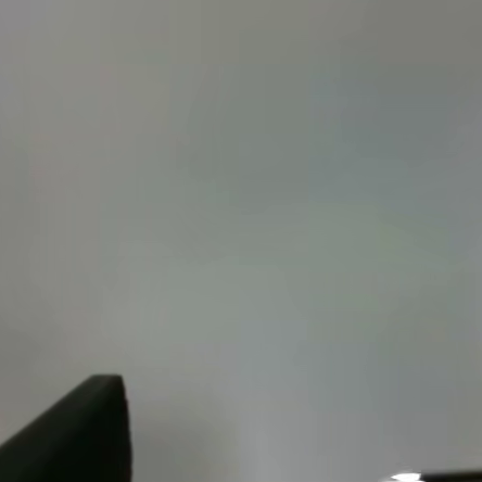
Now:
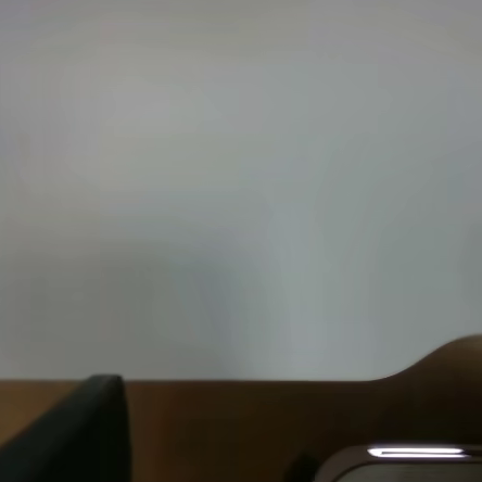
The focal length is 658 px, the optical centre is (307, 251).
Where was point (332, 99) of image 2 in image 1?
[298, 312]
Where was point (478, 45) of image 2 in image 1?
[420, 255]
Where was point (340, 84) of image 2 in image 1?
[304, 298]
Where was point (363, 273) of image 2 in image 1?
[330, 466]
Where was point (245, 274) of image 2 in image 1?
[229, 474]
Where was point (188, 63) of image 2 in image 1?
[171, 288]
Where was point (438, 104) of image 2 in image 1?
[388, 311]
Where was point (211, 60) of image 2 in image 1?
[191, 284]
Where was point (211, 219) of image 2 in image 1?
[197, 428]
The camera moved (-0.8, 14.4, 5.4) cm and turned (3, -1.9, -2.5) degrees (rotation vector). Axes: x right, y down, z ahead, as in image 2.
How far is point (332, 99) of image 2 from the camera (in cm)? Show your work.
In image 1: (298, 312)
Lens distortion: small
Corrected for the turn = (298, 312) rotated by (-3, 1.9, 2.5) degrees = (316, 347)
Shift in y = 347 − 99 = 248 px
Pixels from centre = 347 − 251 = 96 px
Depth = (focal length × move down − pixels from centre × move ahead) ÷ shift = (658 × 14.4 − 96 × 5.4) ÷ 248 = (9475.2 − 518.4) ÷ 248 = 8956.8 ÷ 248 = 36.1 cm
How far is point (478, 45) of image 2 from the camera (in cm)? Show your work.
In image 1: (420, 255)
Lens distortion: small
Corrected for the turn = (420, 255) rotated by (-3, 1.9, 2.5) degrees = (442, 295)
Shift in y = 295 − 45 = 250 px
Pixels from centre = 295 − 251 = 44 px
Depth = (focal length × move down − pixels from centre × move ahead) ÷ shift = (658 × 14.4 − 44 × 5.4) ÷ 250 = (9475.2 − 237.6) ÷ 250 = 9237.6 ÷ 250 = 37.0 cm
